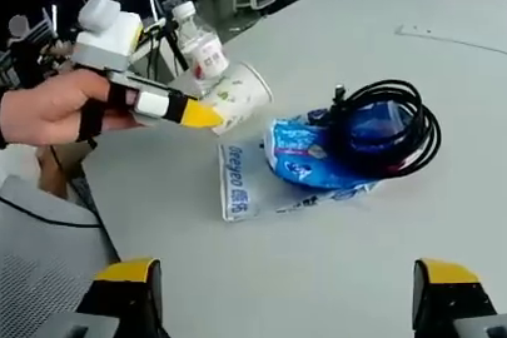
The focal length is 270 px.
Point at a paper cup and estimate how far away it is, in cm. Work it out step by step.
Position in the image: (240, 90)
Edge pixels: (220, 80), (247, 117)
Apparent size = sqrt((247 - 220)^2 + (117 - 80)^2) = 46 px
Physical size: about 5.2 cm
Depth = focal length * physical size / apparent size = 270 * 5.2 / 46 = 30.5 cm
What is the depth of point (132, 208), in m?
0.30
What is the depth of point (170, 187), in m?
0.31
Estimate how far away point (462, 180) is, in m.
0.20
